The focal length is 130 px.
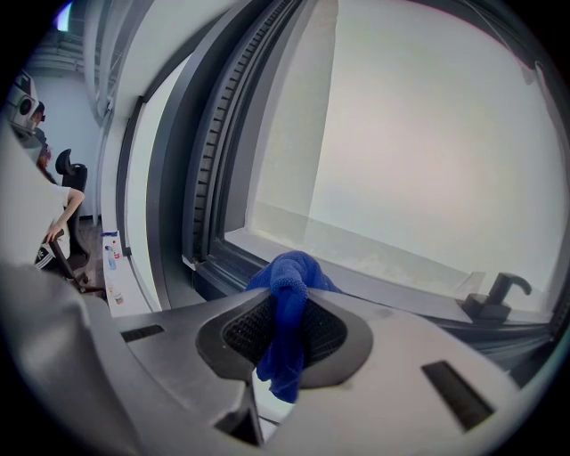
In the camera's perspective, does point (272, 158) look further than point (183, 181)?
Yes

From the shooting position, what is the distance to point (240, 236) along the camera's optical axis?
0.175 metres

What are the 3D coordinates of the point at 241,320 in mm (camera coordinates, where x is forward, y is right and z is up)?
(62, -24, -52)

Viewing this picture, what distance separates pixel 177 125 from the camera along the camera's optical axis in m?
0.104

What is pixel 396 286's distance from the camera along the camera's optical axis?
0.413 feet

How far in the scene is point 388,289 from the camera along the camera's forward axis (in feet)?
0.395

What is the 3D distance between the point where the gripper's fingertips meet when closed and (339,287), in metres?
0.058

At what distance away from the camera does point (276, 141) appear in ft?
0.568

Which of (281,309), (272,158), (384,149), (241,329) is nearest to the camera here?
(241,329)

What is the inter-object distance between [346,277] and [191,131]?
0.242m

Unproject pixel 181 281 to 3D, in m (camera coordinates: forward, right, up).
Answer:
(0.160, -0.156, -0.086)

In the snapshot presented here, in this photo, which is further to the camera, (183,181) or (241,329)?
(183,181)

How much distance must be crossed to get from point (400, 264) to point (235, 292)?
0.187 meters

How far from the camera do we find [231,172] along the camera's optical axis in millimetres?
147

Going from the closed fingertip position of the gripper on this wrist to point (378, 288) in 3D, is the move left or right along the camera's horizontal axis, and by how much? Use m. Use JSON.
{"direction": "right", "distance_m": 0.105}

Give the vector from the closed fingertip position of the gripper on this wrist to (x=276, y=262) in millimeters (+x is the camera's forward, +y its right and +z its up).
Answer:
(3, -2, 21)

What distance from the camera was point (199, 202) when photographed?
0.443ft

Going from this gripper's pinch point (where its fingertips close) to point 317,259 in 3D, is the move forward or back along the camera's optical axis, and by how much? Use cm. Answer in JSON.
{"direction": "forward", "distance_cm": 5.7}

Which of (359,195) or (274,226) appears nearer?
(359,195)

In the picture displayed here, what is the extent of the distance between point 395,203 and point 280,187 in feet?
0.469

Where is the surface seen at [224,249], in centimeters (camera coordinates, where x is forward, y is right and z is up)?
(15.3, -7.5, -3.1)

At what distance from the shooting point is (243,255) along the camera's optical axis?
0.472ft

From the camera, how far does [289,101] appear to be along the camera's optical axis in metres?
0.159

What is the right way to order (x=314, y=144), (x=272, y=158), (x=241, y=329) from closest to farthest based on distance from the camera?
(x=241, y=329)
(x=314, y=144)
(x=272, y=158)

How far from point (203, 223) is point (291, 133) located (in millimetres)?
164

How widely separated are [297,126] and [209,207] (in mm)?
155

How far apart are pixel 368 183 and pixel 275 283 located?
14.2 cm
